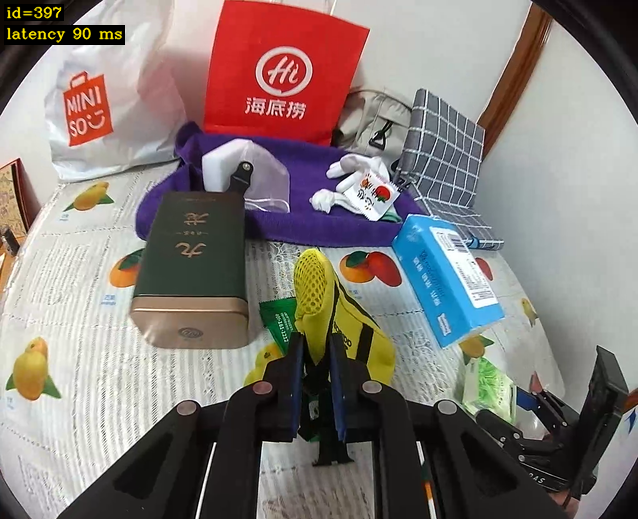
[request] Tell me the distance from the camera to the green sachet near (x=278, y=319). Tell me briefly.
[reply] Close to 0.205 m.
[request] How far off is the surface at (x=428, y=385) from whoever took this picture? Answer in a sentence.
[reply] I'd say 0.202 m.
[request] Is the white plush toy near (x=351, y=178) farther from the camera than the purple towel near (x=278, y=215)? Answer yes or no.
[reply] Yes
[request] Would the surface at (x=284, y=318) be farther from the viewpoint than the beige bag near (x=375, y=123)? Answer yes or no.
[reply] No
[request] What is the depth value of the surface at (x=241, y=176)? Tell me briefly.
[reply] Looks like 0.287 m.
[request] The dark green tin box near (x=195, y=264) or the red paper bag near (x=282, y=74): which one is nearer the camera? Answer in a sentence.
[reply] That would be the dark green tin box.
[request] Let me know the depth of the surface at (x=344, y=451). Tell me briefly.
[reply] Somewhere near 0.143 m.
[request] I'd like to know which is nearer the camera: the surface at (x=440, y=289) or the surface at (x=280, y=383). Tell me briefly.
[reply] The surface at (x=280, y=383).
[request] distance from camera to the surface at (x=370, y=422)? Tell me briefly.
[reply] Maybe 0.061 m.
